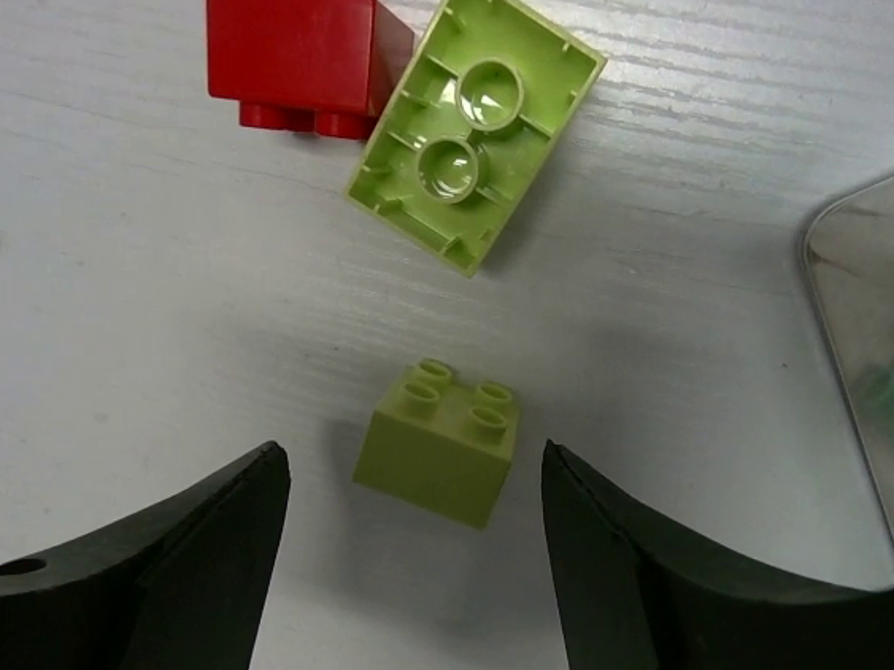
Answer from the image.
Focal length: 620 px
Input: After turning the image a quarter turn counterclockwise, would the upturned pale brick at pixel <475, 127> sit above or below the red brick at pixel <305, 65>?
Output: Above
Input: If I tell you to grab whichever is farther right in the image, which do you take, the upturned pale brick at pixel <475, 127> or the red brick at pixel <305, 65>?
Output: The upturned pale brick
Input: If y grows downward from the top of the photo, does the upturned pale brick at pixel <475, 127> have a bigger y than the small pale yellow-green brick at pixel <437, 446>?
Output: No
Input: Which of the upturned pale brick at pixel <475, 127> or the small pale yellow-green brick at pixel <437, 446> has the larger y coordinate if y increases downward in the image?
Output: The small pale yellow-green brick
